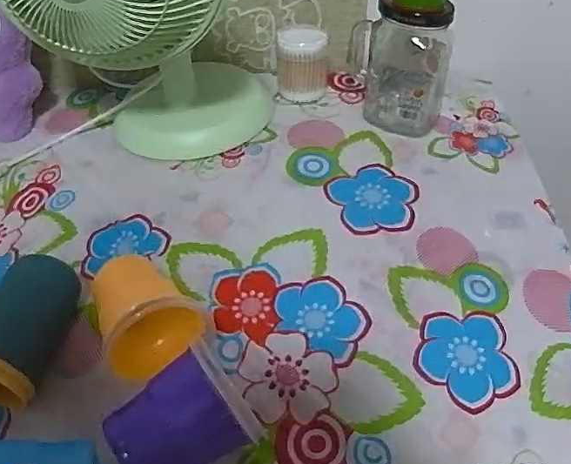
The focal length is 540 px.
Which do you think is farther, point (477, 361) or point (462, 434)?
point (477, 361)

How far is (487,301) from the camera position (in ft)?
1.31

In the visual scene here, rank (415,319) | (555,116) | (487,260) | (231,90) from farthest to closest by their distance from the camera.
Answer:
(555,116) > (231,90) > (487,260) > (415,319)

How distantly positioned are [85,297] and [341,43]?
418 millimetres

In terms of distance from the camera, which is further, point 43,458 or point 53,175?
point 53,175

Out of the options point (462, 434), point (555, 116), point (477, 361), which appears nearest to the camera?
point (462, 434)

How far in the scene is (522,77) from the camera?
642 mm

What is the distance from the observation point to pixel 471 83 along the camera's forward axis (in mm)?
633

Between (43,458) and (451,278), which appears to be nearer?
(43,458)

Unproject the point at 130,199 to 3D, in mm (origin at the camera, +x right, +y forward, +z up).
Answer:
(-143, 487, 33)

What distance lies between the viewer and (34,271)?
362 mm

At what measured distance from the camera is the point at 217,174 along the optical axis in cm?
50.6

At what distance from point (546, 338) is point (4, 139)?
0.60 metres

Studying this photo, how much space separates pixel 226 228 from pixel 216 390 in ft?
0.65

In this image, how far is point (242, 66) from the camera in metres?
0.64

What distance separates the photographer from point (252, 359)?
367 mm

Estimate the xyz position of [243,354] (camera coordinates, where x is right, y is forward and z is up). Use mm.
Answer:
(-30, 369, -86)

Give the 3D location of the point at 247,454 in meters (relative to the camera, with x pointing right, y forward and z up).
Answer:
(-0.024, 0.317, -0.140)

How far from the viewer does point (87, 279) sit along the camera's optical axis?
421 millimetres

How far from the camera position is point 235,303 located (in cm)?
40.2

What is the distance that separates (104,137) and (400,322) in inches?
14.78

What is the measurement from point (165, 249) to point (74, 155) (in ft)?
0.62

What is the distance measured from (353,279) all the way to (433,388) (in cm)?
10.9
